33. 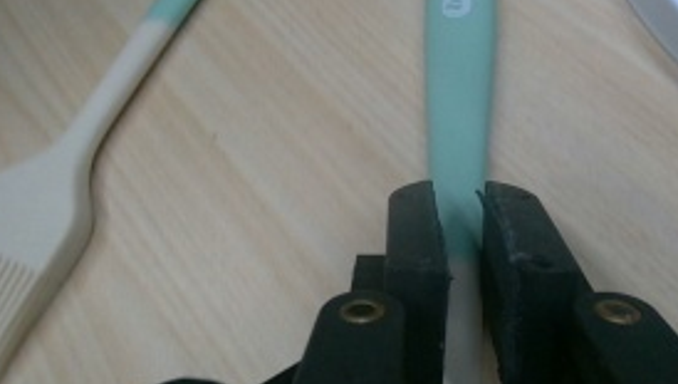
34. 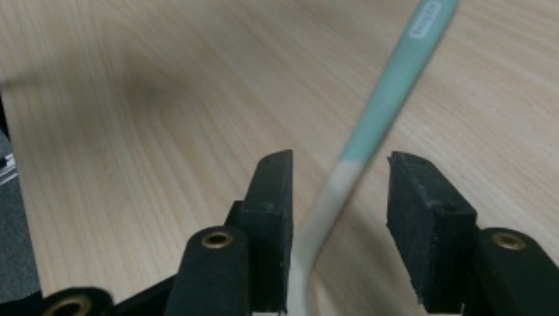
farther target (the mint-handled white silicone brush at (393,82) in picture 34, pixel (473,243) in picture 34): mint-handled white silicone brush at (393,82) in picture 34
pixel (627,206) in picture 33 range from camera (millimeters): 108
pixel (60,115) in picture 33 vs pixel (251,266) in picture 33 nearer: pixel (251,266) in picture 33
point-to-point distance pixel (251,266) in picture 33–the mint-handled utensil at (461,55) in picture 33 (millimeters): 69
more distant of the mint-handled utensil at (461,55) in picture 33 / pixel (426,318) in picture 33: mint-handled utensil at (461,55) in picture 33
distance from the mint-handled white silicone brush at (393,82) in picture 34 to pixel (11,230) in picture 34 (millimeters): 1253
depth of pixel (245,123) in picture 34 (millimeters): 156
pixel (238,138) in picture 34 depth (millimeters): 153
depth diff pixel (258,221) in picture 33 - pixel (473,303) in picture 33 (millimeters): 39
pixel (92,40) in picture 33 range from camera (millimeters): 163
